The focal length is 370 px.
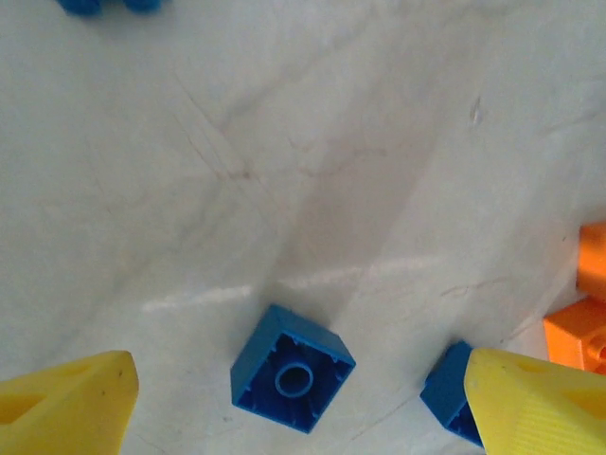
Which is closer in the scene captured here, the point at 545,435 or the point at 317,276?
the point at 545,435

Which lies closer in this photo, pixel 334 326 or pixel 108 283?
pixel 108 283

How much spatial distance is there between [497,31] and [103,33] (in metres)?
0.134

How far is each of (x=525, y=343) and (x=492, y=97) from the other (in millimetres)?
114

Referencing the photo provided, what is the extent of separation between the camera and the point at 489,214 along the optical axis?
152mm

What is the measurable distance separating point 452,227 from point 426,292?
29 mm

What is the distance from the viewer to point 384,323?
0.505 feet

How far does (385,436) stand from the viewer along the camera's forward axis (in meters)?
0.168

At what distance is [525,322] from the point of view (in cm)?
17.0

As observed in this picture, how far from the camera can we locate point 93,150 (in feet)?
0.380

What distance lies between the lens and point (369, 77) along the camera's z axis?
0.129 metres

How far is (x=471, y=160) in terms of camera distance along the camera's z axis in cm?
14.5

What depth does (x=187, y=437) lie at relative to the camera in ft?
0.480

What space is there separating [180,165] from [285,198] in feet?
0.122

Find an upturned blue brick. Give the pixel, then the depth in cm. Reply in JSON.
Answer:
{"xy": [294, 379], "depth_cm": 13.3}

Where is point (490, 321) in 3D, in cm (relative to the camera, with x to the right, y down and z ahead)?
(8.6, 4.2, 16.6)

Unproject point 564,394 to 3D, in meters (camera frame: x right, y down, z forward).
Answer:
(0.049, 0.030, 0.067)

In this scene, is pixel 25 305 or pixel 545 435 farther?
pixel 25 305
